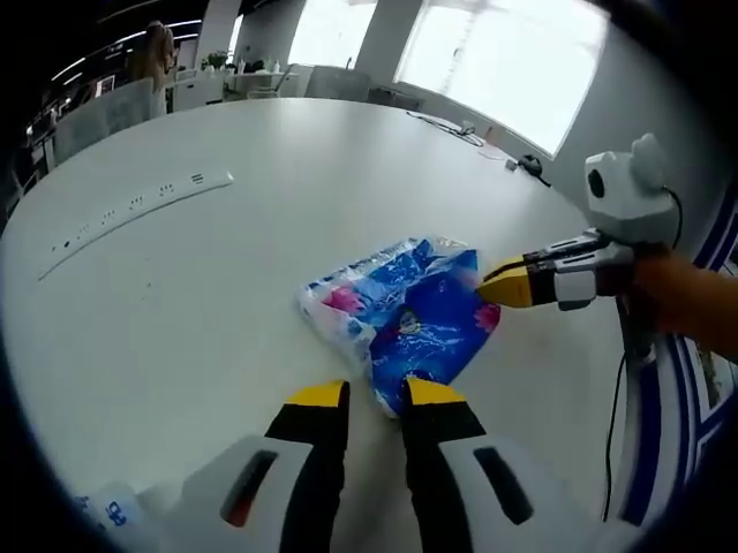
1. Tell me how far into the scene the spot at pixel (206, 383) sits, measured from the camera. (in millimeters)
100 millimeters.
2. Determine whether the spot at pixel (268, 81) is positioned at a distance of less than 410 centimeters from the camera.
Yes.
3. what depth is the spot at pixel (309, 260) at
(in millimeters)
184 millimeters.
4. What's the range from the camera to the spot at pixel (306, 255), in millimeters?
187 millimeters.
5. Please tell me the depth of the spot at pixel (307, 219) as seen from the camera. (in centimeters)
21.8 centimeters.
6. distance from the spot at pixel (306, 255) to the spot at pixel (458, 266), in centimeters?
12.1 centimeters.
